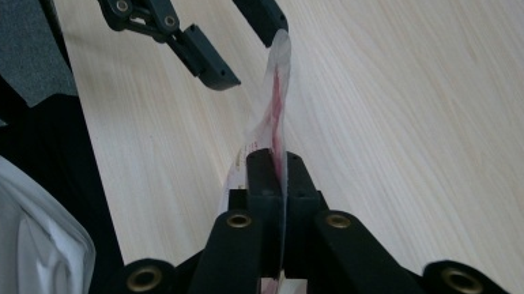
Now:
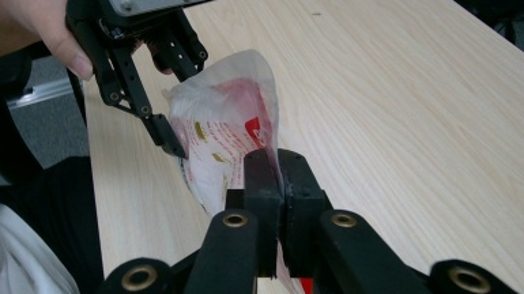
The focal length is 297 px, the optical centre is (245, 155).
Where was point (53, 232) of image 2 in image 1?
[55, 181]
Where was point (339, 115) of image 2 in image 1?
[341, 79]
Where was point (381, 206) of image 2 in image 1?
[367, 177]
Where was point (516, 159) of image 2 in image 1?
[494, 137]
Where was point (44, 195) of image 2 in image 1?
[38, 143]
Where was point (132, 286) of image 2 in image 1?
on the gripper
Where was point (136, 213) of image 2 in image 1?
[140, 176]
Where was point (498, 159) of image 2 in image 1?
[478, 136]
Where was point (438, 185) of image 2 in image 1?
[421, 159]
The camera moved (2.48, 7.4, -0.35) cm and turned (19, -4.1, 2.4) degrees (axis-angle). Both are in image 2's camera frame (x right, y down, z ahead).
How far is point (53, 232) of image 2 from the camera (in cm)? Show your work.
Same point in image 1: (55, 181)
Lens distortion: small
With the camera's turn undone = (55, 181) rotated by (-19, 4.1, -2.4) degrees = (71, 292)
Parallax in y = 292 - 232 = 60 px
Pixels from centre = 292 - 155 = 137 px
Depth = (focal length × move down - pixels from centre × move ahead) / parallax = (297 × 7.4 - 137 × (-0.35)) / 60 = (2197.8 - (-47.95)) / 60 = 2245.75 / 60 = 37.4 cm
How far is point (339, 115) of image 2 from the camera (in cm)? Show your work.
Same point in image 1: (341, 79)
Lens distortion: small
With the camera's turn undone = (341, 79) rotated by (-19, 4.1, -2.4) degrees = (361, 174)
Parallax in y = 174 - 115 = 59 px
Pixels from centre = 174 - 155 = 19 px
Depth = (focal length × move down - pixels from centre × move ahead) / parallax = (297 × 7.4 - 19 × (-0.35)) / 59 = (2197.8 - (-6.65)) / 59 = 2204.45 / 59 = 37.4 cm
